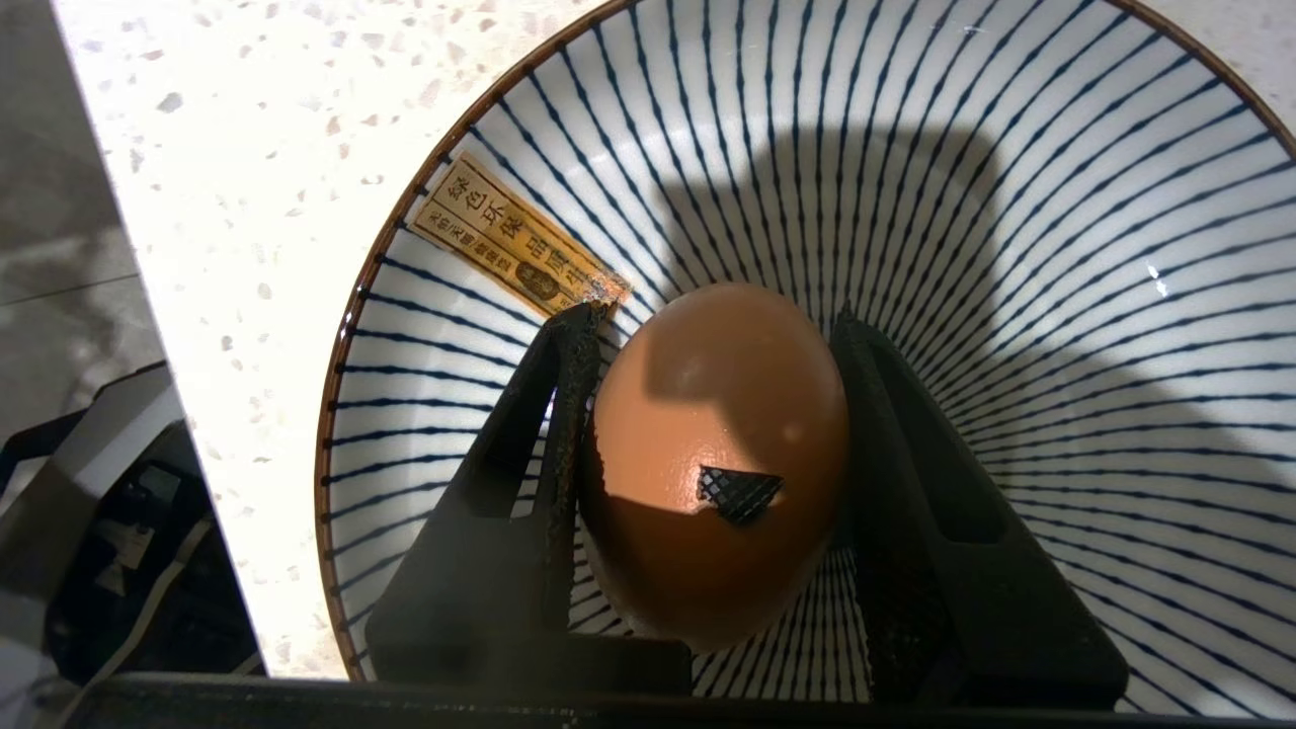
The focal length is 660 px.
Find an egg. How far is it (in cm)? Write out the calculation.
Position in the image: (717, 421)
Edges: (587, 441), (840, 490)
Apparent size = √((840 − 587)² + (490 − 441)²) = 258 px
True size ≈ 3.9 cm
Depth = focal length × true size ÷ apparent size = 660 × 3.9 ÷ 258 = 10.0 cm
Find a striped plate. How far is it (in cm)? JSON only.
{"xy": [987, 168], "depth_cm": 11.6}
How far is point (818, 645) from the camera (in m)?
0.135
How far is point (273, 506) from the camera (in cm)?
13.8
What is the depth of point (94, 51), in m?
0.125
